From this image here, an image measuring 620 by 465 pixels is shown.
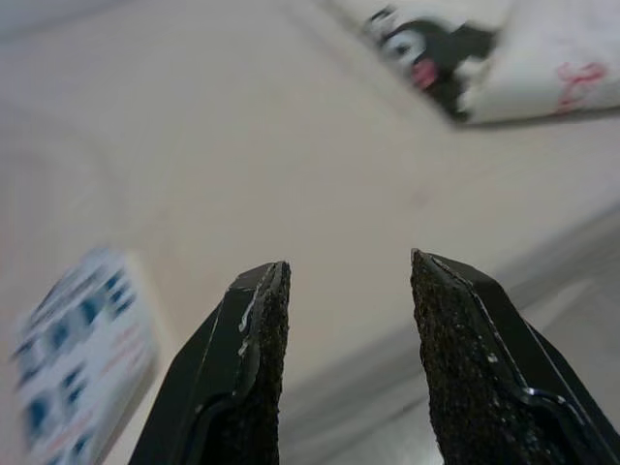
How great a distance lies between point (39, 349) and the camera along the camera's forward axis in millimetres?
376

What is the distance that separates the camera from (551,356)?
0.06 meters

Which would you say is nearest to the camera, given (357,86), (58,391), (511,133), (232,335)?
(232,335)

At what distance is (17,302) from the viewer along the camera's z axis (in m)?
0.41

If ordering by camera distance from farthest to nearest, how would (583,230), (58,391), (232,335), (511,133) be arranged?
1. (511,133)
2. (583,230)
3. (58,391)
4. (232,335)

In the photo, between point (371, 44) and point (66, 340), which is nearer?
point (66, 340)

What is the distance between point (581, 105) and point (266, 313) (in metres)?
0.52

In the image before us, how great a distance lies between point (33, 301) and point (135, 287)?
126 mm

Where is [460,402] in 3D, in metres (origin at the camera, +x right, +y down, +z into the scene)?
(0.028, 0.031, 0.072)

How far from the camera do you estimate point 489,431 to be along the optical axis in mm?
63

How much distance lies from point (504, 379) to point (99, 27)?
3.262ft

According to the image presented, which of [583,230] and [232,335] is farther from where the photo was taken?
[583,230]

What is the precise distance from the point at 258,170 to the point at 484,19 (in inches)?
14.81

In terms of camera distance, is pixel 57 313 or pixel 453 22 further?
pixel 453 22

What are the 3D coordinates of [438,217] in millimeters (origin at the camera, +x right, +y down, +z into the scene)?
(140, -18, 433)

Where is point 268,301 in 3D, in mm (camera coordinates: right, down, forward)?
(-9, 14, 81)

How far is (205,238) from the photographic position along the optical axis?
1.436 ft

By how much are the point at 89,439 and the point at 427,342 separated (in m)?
0.34

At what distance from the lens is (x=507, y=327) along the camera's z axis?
66 millimetres

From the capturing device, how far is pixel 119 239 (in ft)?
1.46

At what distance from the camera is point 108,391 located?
0.34 metres

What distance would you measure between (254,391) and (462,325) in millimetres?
39

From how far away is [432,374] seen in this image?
0.09 metres
